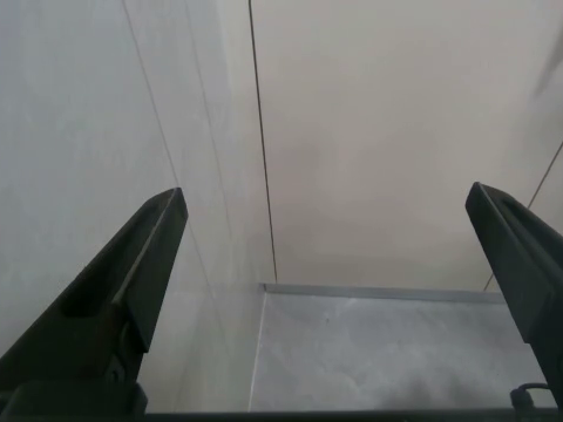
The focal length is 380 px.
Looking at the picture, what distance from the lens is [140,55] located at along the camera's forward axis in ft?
0.757

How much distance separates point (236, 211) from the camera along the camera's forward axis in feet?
1.645

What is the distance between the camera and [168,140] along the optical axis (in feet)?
0.908

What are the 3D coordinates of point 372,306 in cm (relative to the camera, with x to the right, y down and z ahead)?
(19.8, 20.8, 82.1)

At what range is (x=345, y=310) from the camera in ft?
2.674

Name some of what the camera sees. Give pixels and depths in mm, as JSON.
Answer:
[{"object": "grey marbled floor", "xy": [395, 352], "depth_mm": 750}]

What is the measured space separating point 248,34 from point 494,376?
2.413 feet

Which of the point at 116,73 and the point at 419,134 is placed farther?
the point at 419,134

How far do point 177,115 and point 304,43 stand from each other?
0.192 m

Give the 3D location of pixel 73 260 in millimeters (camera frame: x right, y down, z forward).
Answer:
(-97, 23, 182)

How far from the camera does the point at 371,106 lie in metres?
0.463

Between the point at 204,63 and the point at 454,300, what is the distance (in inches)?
28.61

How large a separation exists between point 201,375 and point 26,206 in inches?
11.72

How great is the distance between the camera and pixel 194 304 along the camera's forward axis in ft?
1.186

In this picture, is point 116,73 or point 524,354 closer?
point 116,73

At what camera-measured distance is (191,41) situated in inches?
12.57

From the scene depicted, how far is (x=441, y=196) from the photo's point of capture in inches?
22.11

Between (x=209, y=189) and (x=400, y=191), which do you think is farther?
(x=400, y=191)
